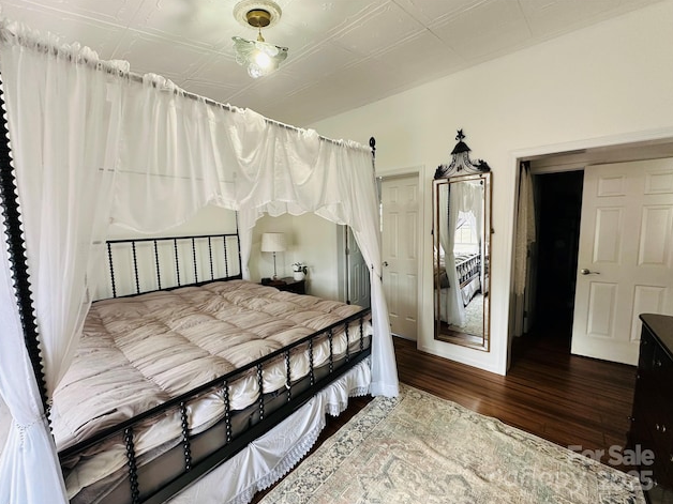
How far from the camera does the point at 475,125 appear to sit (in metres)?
2.76

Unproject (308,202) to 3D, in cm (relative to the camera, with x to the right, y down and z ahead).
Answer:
(-18, -32, 196)

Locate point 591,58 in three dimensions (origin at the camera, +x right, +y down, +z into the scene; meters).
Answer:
(1.85, -1.41, 2.18)

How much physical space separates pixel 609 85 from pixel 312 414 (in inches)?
121

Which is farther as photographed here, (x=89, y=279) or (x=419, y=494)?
(x=419, y=494)

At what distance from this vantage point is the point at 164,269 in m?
3.51

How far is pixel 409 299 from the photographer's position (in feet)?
12.1

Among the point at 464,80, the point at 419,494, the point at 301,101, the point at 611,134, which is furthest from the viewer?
the point at 301,101

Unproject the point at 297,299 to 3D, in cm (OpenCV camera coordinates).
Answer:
(-38, 46, 292)

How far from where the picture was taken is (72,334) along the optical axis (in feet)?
3.38

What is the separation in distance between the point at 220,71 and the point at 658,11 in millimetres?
3160

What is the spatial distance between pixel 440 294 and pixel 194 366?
2510 millimetres

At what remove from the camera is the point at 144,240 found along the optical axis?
3314 millimetres

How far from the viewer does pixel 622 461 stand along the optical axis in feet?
5.92

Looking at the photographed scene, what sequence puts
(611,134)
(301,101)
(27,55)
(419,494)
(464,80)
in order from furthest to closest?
(301,101), (464,80), (611,134), (419,494), (27,55)

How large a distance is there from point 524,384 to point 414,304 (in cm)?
135

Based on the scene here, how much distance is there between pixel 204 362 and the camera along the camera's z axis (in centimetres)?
161

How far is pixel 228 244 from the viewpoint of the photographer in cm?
405

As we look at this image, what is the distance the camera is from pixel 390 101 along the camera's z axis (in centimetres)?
325

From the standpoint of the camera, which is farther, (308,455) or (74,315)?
(308,455)

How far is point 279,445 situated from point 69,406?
104 centimetres

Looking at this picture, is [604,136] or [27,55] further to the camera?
[604,136]

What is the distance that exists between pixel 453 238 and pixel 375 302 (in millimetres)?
1266
